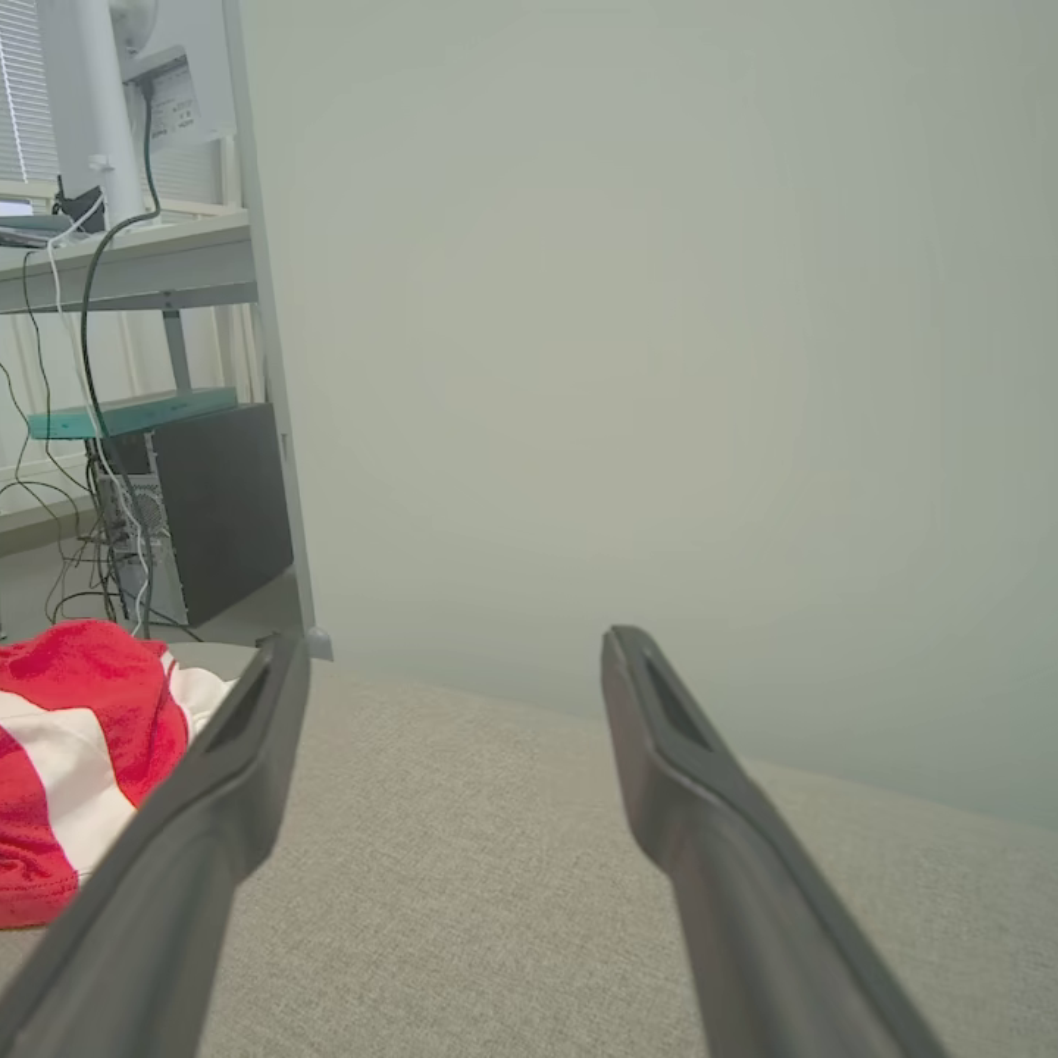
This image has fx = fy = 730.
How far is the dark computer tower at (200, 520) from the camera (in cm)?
171.6
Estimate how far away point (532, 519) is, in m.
0.746
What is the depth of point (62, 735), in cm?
36.2
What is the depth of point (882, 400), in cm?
55.5
